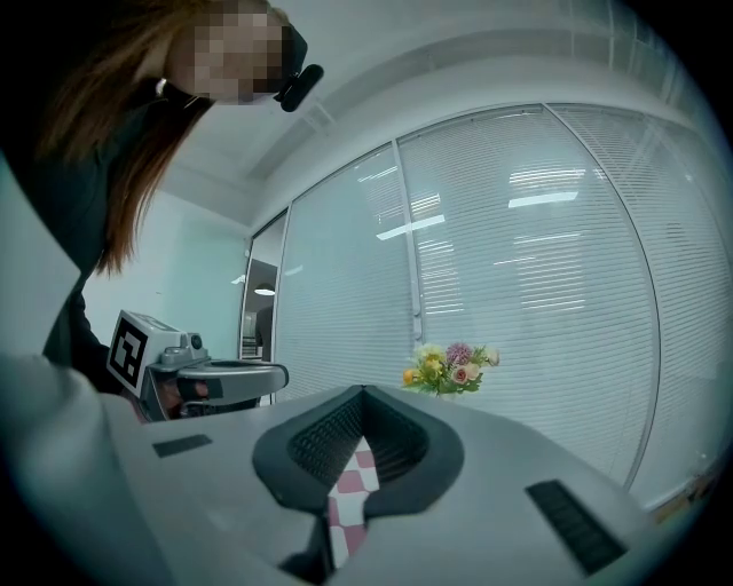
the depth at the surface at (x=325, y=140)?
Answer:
1439mm.
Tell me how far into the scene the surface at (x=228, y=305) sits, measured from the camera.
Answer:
1609mm.
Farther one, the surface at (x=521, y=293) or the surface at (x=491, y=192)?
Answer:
The surface at (x=491, y=192).
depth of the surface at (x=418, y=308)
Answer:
693mm.
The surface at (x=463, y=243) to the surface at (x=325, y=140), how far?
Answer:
1857mm.
